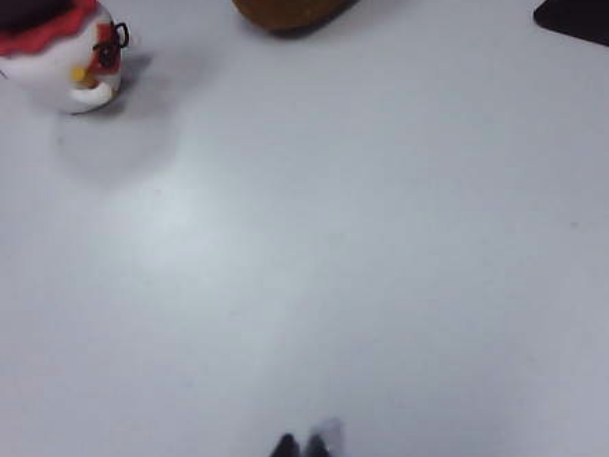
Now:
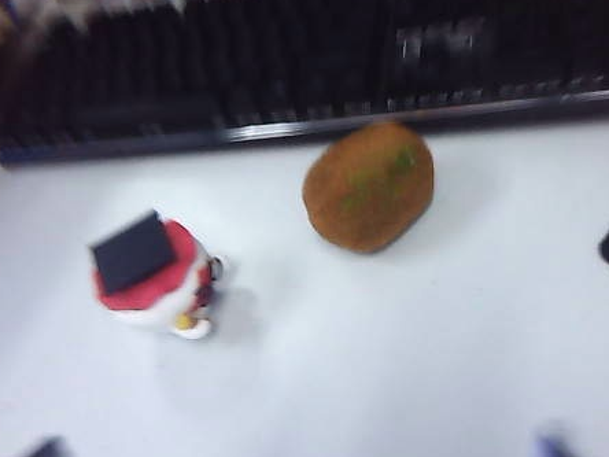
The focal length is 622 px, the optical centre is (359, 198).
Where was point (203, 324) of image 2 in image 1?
[104, 87]
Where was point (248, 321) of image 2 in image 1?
[158, 100]
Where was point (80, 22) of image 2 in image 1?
out of view
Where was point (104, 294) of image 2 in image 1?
out of view
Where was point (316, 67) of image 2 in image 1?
out of view
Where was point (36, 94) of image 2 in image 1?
out of view
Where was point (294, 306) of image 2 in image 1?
[208, 84]
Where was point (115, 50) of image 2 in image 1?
out of view
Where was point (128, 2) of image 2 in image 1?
out of view
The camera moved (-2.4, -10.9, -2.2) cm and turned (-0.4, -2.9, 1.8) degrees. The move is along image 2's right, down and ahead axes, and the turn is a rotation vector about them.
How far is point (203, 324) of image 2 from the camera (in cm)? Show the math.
In image 1: (104, 87)
Lens distortion: small
With the camera's turn undone = (104, 87) rotated by (0.4, 2.9, -1.8) degrees = (136, 92)
Disparity in y = 92 − 324 = -232 px
Pixels from centre = 92 − 198 = -106 px
Depth = (focal length × move down − pixels from centre × move ahead) ÷ disparity = (622 × (-10.9) − (-106) × (-2.2)) ÷ (-232) = (-6779.8 − 233.2) ÷ (-232) = -7013 ÷ (-232) = 30.2 cm
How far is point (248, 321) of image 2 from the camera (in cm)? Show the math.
In image 1: (158, 100)
Lens distortion: small
With the camera's turn undone = (158, 100) rotated by (0.4, 2.9, -1.8) degrees = (189, 103)
Disparity in y = 103 − 321 = -218 px
Pixels from centre = 103 − 198 = -95 px
Depth = (focal length × move down − pixels from centre × move ahead) ÷ disparity = (622 × (-10.9) − (-95) × (-2.2)) ÷ (-218) = (-6779.8 − 209) ÷ (-218) = -6988.8 ÷ (-218) = 32.1 cm
